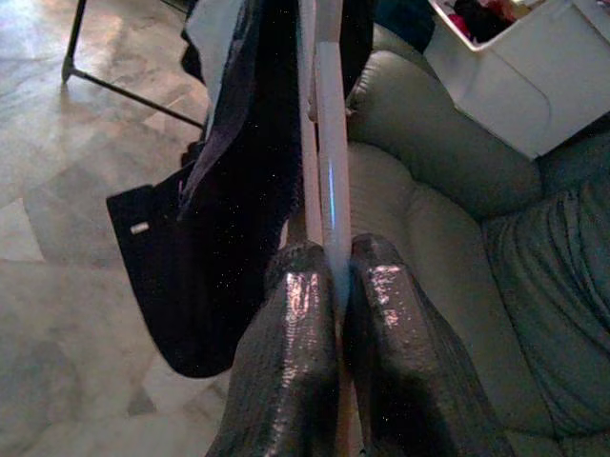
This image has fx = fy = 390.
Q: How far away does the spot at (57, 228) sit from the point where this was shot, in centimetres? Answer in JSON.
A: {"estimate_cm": 82.5}
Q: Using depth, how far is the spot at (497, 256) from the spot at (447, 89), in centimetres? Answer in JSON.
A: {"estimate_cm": 39.9}
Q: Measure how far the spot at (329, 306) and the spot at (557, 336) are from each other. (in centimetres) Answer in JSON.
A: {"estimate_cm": 84.1}
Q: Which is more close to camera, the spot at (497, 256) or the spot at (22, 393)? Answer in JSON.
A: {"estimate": "spot at (22, 393)"}
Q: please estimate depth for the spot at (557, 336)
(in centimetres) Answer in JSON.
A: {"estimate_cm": 72.8}
